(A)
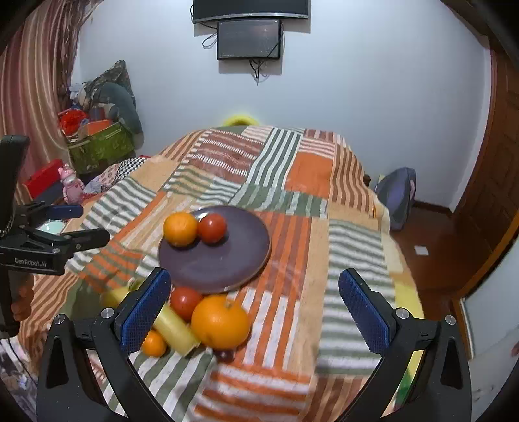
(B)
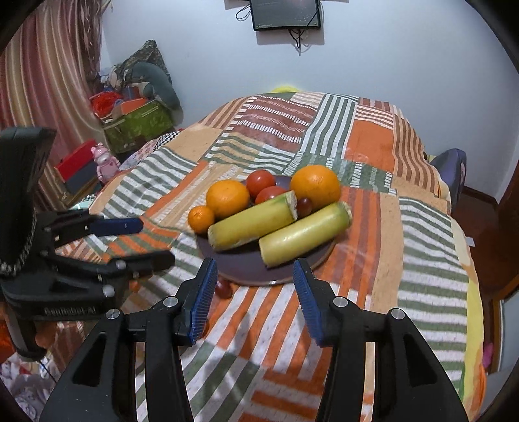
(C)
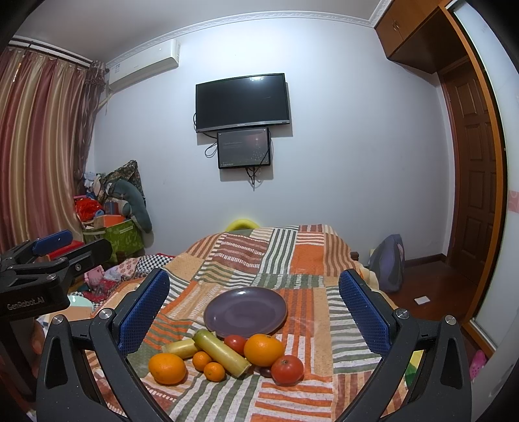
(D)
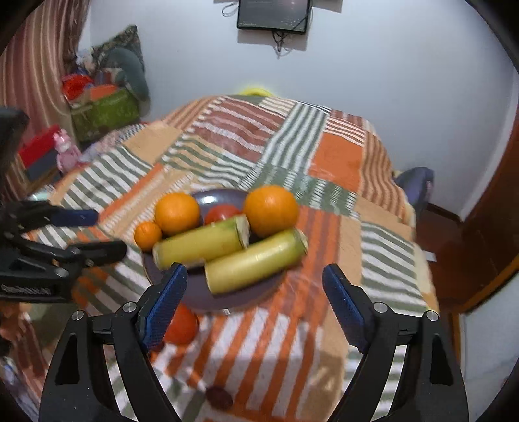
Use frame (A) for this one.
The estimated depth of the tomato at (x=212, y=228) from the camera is 32.3 centimetres.
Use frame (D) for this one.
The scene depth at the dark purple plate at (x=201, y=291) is 21.0 centimetres.
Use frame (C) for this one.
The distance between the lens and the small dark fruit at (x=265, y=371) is 25.0 centimetres.
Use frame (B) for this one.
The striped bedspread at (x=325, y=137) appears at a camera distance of 41.8 centimetres.
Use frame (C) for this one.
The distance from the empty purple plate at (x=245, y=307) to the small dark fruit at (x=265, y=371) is 21.3 centimetres.
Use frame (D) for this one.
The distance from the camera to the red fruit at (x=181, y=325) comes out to 15.0 centimetres.
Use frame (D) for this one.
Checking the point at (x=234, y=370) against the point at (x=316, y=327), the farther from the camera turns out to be the point at (x=316, y=327).
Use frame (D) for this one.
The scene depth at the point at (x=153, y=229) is 22.0 centimetres.
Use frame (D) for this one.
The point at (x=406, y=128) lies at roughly 95.3 centimetres from the camera.
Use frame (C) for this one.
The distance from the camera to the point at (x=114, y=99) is 151.8 centimetres.
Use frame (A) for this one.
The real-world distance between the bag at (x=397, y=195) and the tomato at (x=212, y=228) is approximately 132.0 centimetres.
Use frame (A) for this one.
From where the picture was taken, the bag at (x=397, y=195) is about 110.7 centimetres away.
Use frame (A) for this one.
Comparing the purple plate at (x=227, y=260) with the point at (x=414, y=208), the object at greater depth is the point at (x=414, y=208).
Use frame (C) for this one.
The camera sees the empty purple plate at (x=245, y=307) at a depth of 45.8 centimetres.
